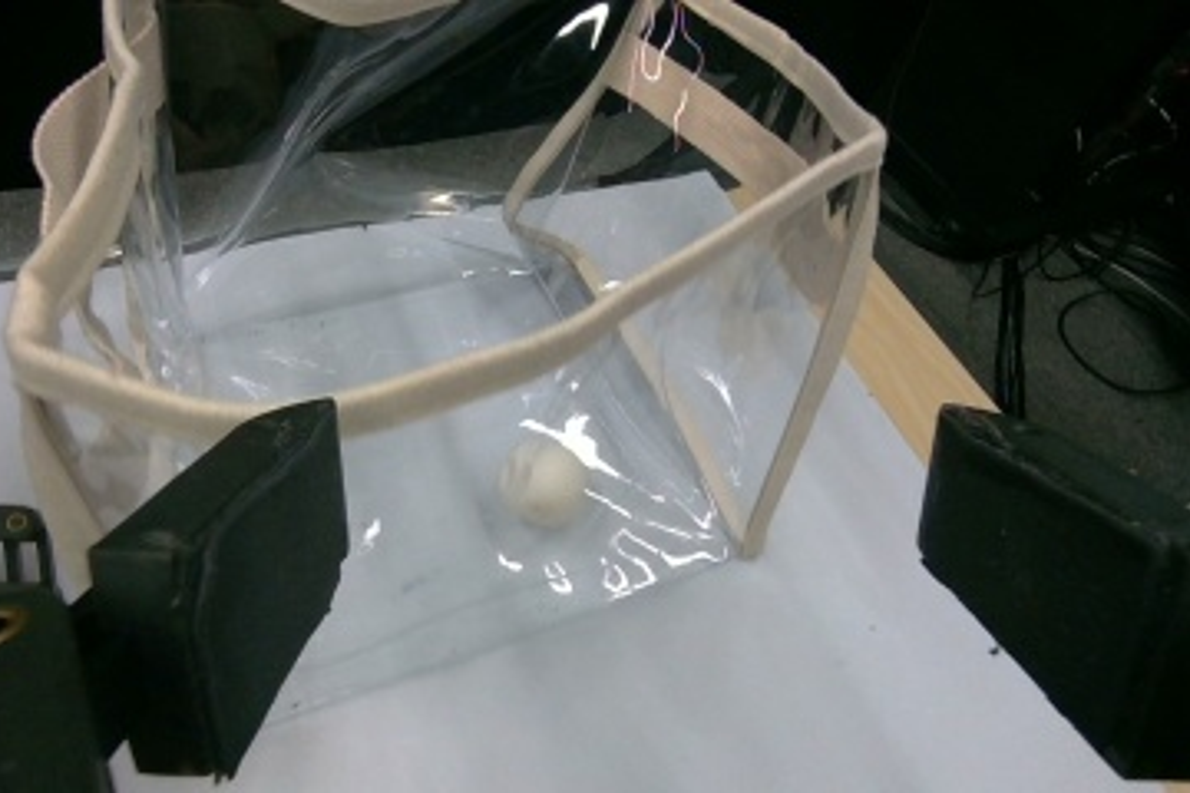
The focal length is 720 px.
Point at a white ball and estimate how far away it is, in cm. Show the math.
Position in the image: (543, 480)
Edges: (500, 484), (586, 484)
Apparent span = 586 - 500 = 86 px
Physical span ≈ 4.2 cm
Distance = focal length · physical span / apparent span = 720 · 4.2 / 86 = 35.2 cm
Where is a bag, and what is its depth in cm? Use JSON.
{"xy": [553, 282], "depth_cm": 42.9}
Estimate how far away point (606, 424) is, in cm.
38.0
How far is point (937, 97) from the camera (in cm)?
136.7
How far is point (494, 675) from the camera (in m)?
0.300
